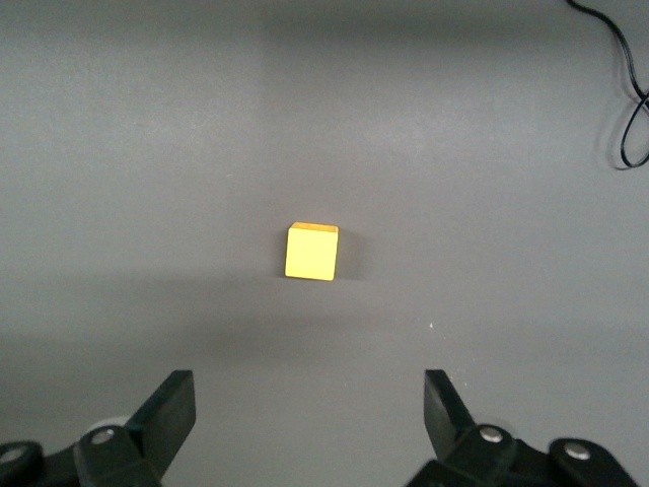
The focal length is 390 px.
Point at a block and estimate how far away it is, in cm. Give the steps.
Position in the image: (311, 248)
Edge pixels: (287, 248), (336, 253)
Apparent size = sqrt((336 - 287)^2 + (253 - 248)^2) = 49 px
Actual size ≈ 4.8 cm
Depth = focal length * actual size / apparent size = 390 * 4.8 / 49 = 38.2 cm
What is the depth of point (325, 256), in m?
0.393
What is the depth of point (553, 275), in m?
0.448
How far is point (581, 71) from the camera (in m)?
0.411
